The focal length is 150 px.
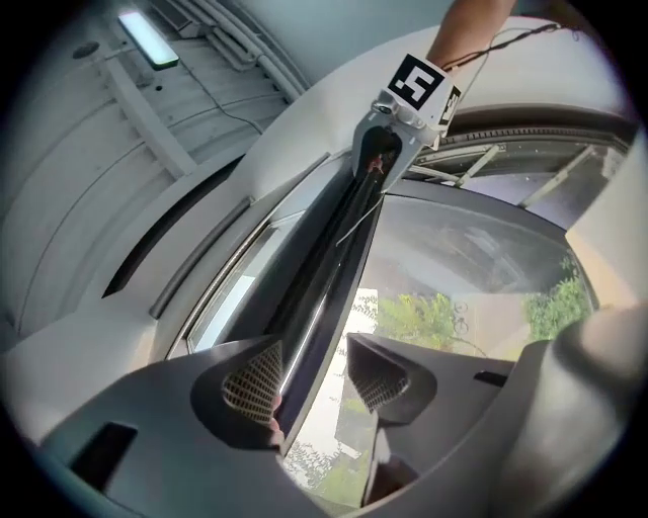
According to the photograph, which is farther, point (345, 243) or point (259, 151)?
point (259, 151)

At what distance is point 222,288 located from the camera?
2.032 feet

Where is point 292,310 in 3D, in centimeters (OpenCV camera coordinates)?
(-3.1, 5.1, 14.8)

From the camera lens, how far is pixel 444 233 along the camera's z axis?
28.8 cm

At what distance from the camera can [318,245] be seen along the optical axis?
0.199m

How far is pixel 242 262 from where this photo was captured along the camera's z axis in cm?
70.1

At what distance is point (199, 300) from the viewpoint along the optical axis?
166 mm

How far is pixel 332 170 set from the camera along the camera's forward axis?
1.478 feet

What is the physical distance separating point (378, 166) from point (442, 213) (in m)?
0.230

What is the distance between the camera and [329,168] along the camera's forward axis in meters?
0.453

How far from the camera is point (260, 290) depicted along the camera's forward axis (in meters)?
0.151

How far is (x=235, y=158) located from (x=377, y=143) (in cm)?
101.2

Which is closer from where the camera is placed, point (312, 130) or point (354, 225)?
point (354, 225)

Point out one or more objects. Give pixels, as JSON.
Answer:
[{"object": "ceiling lamp", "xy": [148, 39]}]

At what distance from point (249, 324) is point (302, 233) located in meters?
0.124

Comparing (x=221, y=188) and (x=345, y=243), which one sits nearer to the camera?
(x=345, y=243)

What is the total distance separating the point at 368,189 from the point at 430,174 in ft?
0.766

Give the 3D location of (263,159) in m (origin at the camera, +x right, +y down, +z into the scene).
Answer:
(-0.245, -0.419, 0.551)
